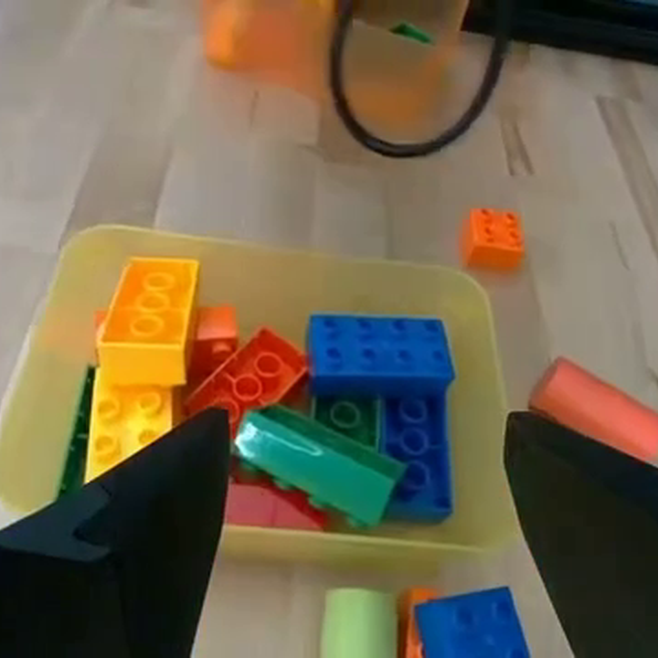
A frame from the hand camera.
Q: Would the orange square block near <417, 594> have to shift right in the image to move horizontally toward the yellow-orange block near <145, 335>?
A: no
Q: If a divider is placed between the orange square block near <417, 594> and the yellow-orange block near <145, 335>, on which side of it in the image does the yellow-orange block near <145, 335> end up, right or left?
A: left
